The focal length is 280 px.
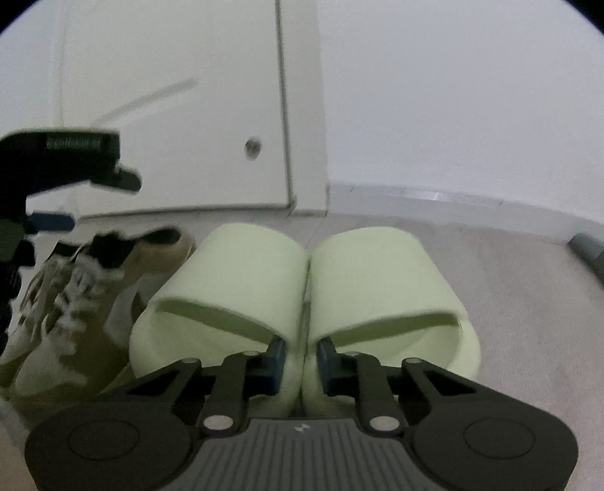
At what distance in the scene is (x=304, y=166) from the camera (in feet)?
1.705

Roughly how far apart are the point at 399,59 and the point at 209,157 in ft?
1.426

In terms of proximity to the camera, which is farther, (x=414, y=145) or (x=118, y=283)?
(x=414, y=145)

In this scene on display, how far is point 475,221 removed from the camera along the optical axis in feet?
1.598

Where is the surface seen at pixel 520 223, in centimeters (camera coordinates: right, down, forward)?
(44.7, -9.3, 45.6)

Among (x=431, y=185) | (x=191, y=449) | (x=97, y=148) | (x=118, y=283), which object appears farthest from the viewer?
(x=431, y=185)

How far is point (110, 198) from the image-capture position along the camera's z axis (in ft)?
2.298

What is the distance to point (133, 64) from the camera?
0.454m

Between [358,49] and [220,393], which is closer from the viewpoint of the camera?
[220,393]

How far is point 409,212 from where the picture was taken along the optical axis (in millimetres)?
517

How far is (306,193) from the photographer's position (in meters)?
0.545

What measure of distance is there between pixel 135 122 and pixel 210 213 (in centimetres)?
32.9

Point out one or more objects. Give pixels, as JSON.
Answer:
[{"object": "floor", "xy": [510, 302]}]

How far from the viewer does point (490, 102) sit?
365 mm

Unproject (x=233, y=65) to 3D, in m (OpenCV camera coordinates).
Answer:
(-0.144, -0.400, 0.432)

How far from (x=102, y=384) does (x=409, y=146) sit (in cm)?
55.5

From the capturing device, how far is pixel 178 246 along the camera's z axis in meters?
0.237
